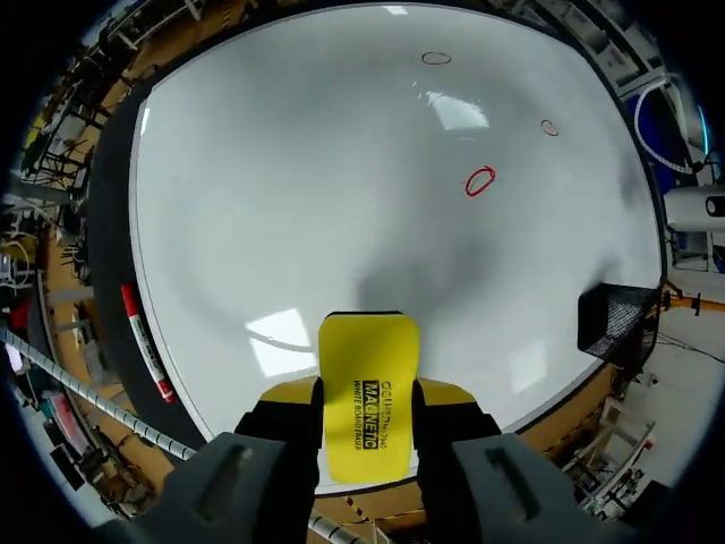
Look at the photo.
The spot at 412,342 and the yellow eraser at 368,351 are 0.8 in apart.
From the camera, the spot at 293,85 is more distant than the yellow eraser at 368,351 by 2.7 in.
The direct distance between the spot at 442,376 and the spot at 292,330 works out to 5.2 in.
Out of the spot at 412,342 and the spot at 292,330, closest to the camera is the spot at 412,342.
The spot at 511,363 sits 7.5 in from the camera.
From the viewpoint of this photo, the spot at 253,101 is 6.5 in away.
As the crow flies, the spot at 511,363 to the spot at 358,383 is 6.9 in.
